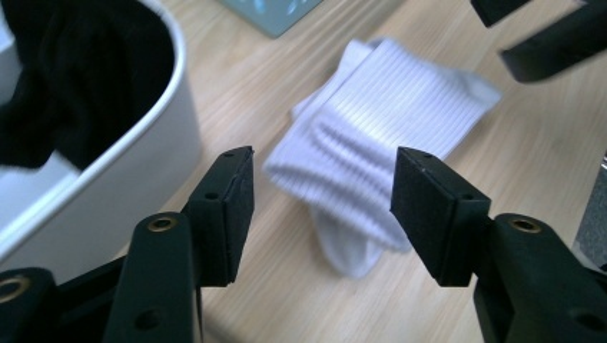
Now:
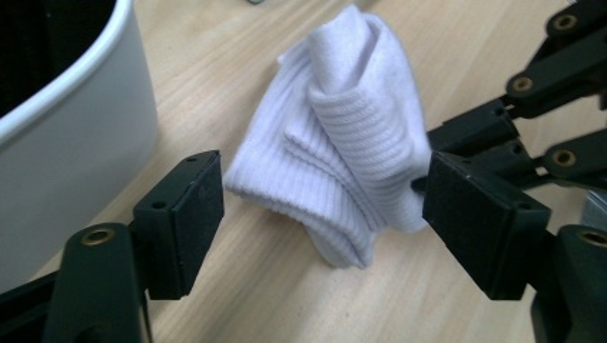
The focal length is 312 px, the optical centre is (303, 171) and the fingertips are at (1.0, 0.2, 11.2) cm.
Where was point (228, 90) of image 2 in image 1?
[254, 111]
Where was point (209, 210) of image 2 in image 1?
[246, 204]
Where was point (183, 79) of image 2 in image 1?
[219, 104]
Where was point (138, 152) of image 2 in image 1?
[185, 164]
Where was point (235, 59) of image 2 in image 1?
[259, 85]
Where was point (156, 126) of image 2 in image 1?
[199, 142]
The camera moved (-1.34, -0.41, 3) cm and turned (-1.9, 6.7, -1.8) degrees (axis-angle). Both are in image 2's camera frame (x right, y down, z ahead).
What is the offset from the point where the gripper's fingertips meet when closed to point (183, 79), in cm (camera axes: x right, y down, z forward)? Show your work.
In image 1: (219, 104)
Lens distortion: small
With the camera's turn undone = (219, 104) rotated by (1.9, -6.7, 1.8) degrees = (180, 87)
Disparity in y = 87 - 79 = 8 px, too small to triangulate
Depth by eye: about 15.1 cm
Right of the camera = (x - centre x) * depth / focal length = (183 - 303) * 15.1 / 312 = -5.8 cm
Down from the camera = (y - centre y) * depth / focal length = (79 - 171) * 15.1 / 312 = -4.5 cm
From the fingertips = (right, down, depth) - fingertips = (-5.8, -4.5, 15.1) - (1.0, 0.2, 11.2) = (-6.8, -4.7, 3.9) cm
Between the fingers? no
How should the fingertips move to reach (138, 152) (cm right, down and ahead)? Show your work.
In image 1: (185, 164)
Lens distortion: small
With the camera's turn undone = (185, 164) rotated by (1.9, -6.7, 1.8) degrees = (141, 148)
Disparity in y = 148 - 152 = -4 px, too small to triangulate
Depth by eye: about 11.6 cm
Right of the camera = (x - centre x) * depth / focal length = (138 - 303) * 11.6 / 312 = -6.1 cm
Down from the camera = (y - centre y) * depth / focal length = (152 - 171) * 11.6 / 312 = -0.7 cm
From the fingertips = (right, down, depth) - fingertips = (-6.1, -0.7, 11.6) - (1.0, 0.2, 11.2) = (-7.1, -0.9, 0.4) cm
Between the fingers? no
